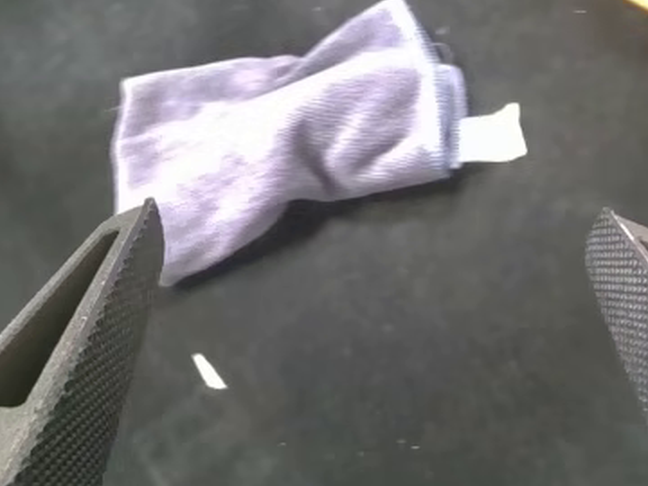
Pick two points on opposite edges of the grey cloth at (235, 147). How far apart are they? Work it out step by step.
True span ≈ 17.0 cm
Endpoints: (115, 195), (449, 64)
Span in the image = sqrt((449 - 115)^2 + (195 - 64)^2) = 359 px
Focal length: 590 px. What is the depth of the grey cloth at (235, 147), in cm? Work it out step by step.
Distance from the camera = focal length * true span / span in the image = 590 * 17.0 / 359 = 27.9 cm
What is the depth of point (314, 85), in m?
0.264
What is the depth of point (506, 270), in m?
0.248
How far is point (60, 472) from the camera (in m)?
0.080
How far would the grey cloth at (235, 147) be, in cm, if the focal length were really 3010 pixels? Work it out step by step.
Distance from the camera = focal length * true span / span in the image = 3010 * 17.0 / 359 = 142.5 cm
